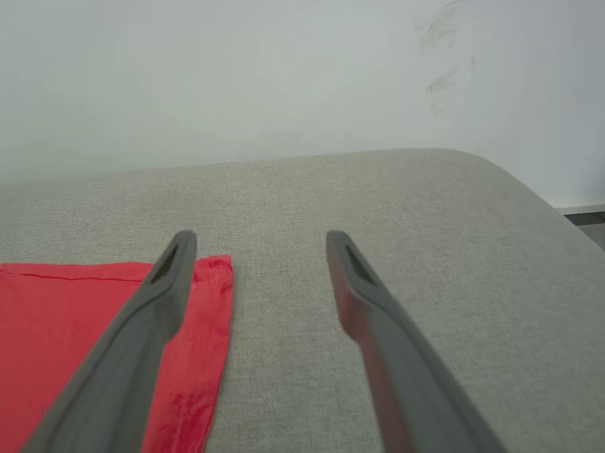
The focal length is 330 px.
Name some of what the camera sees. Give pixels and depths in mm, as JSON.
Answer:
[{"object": "wall", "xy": [166, 71], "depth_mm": 494}]

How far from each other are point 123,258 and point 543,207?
402 millimetres

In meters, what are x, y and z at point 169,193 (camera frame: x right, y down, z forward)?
(-0.147, -0.037, 0.348)

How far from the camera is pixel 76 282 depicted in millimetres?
237

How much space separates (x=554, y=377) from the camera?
213mm

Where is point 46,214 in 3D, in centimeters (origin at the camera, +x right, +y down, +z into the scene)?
(-27.2, -1.3, 31.5)

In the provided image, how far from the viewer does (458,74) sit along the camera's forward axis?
572 millimetres

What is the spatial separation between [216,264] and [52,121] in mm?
499

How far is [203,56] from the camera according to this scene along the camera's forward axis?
0.49 metres

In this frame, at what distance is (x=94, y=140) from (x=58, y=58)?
14.0 centimetres

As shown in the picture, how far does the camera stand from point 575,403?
0.20 m

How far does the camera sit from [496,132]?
25.77 inches

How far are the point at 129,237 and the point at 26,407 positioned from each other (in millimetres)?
150

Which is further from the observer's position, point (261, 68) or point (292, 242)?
point (261, 68)

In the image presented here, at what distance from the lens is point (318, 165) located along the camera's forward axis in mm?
407

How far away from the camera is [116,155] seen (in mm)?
564

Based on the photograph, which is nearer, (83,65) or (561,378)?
(561,378)

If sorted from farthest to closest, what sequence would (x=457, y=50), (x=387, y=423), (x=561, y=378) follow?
1. (x=457, y=50)
2. (x=561, y=378)
3. (x=387, y=423)
